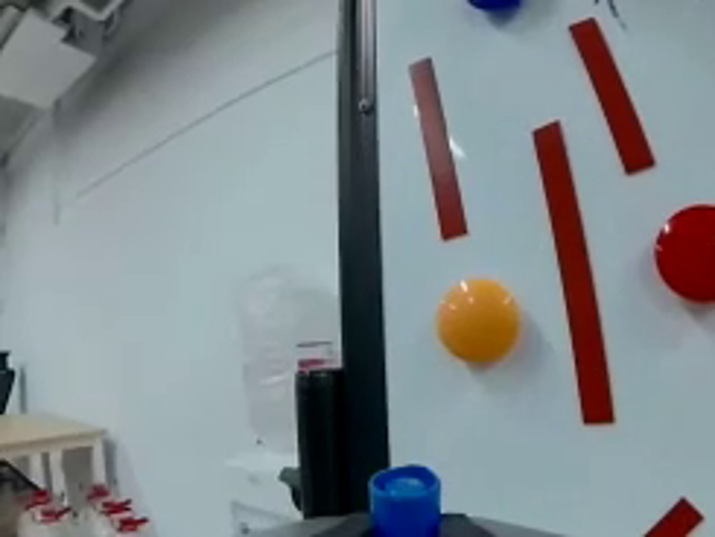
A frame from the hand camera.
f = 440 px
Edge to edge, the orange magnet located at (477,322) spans 2.7 cm.
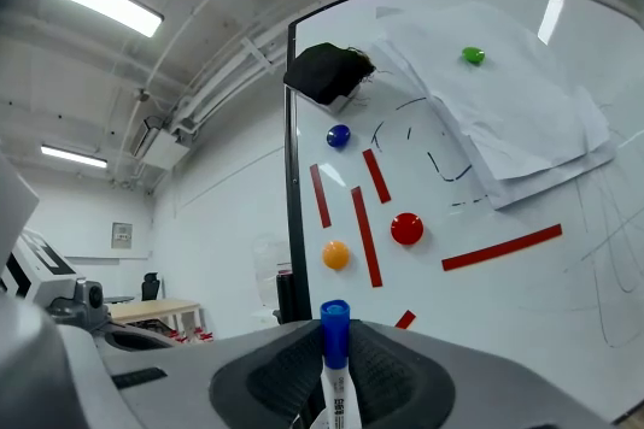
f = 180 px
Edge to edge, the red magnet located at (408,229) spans 2.9 cm.
